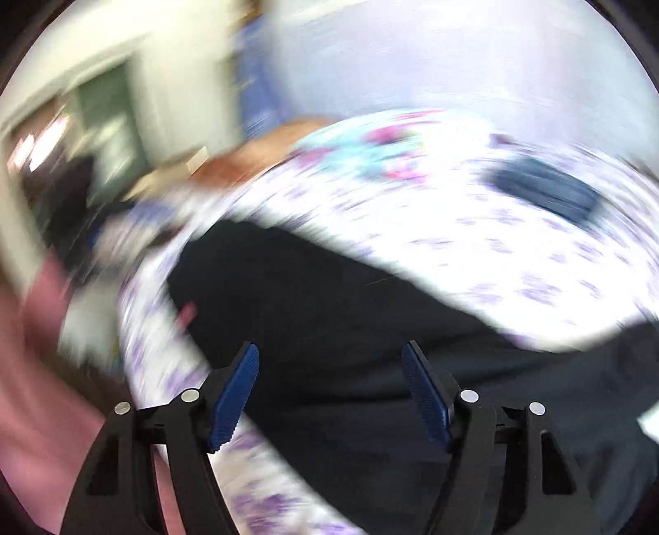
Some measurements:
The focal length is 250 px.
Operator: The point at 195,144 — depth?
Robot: Depth: 136.4 cm.
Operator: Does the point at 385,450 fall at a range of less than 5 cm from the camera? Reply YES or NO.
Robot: NO
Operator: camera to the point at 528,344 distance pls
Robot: 16.5 cm, roughly.
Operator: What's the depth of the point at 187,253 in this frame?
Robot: Somewhere near 38.6 cm.
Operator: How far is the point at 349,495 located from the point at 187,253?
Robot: Approximately 41.6 cm.
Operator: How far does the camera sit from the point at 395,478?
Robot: 11.4 cm or so.
